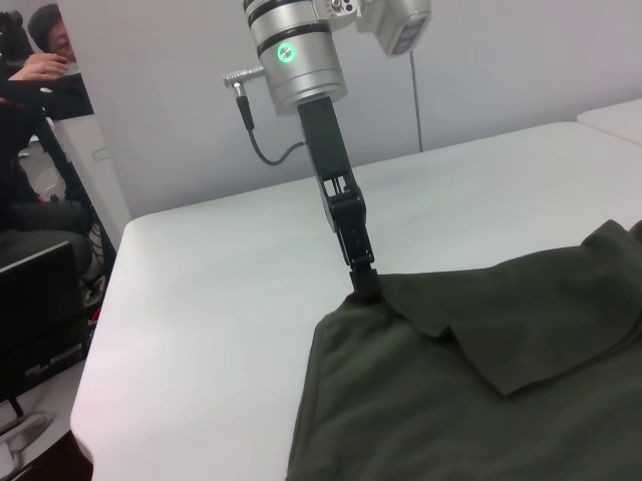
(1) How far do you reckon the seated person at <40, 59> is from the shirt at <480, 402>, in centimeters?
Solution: Approximately 165.1 centimeters.
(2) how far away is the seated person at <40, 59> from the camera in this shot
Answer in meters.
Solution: I'd say 1.642 meters.
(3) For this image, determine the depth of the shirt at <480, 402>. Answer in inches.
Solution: Looks like 14.0 inches.
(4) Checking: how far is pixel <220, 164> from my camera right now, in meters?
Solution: Roughly 0.769 meters.
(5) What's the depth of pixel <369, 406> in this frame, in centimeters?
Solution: 36.6 centimeters from the camera.
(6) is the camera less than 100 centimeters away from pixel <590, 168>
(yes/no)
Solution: Yes.
